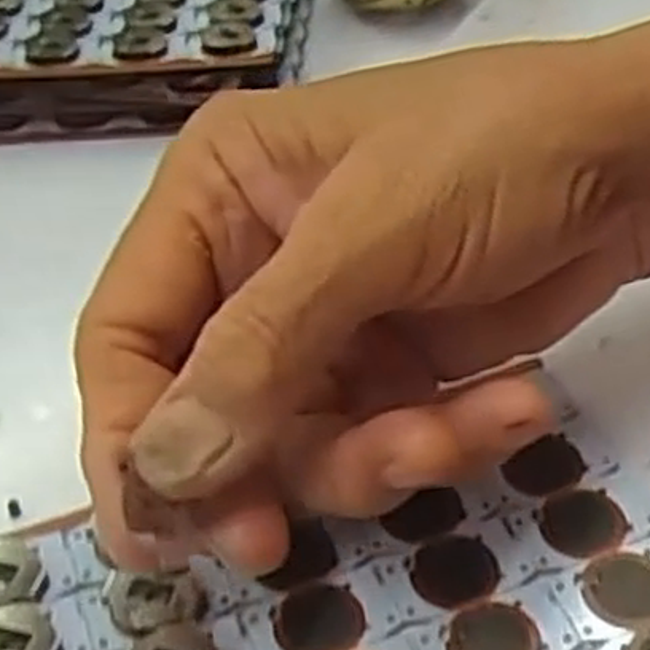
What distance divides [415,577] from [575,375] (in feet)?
0.23

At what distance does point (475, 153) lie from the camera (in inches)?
8.11

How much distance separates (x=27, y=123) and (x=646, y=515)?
0.820ft

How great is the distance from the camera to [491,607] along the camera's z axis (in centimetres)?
23.5

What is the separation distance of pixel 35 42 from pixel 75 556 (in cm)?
19.7

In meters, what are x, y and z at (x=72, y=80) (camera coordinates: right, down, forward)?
(-0.083, -0.081, 0.373)

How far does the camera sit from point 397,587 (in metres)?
0.24

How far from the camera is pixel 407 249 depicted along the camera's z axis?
20.1 centimetres

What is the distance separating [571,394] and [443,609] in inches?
2.65

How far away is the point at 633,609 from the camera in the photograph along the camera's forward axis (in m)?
0.23

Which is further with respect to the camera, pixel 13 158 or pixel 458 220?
pixel 13 158

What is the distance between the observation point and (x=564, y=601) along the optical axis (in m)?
0.23

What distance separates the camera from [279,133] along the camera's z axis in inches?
8.77

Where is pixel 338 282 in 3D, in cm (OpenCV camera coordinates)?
(0.2, -0.7, 20.0)

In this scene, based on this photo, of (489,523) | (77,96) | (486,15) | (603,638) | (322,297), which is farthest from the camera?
(486,15)

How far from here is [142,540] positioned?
0.21 metres

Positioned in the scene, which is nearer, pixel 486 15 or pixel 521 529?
pixel 521 529

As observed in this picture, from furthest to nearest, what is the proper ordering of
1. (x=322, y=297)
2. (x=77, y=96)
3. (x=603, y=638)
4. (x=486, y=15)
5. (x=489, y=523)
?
(x=486, y=15)
(x=77, y=96)
(x=489, y=523)
(x=603, y=638)
(x=322, y=297)

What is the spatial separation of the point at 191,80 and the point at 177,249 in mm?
159

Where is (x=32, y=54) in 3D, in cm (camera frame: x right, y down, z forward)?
(-9.7, -8.9, 37.5)

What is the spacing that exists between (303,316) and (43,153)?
0.707ft

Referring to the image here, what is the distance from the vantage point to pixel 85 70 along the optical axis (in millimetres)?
371
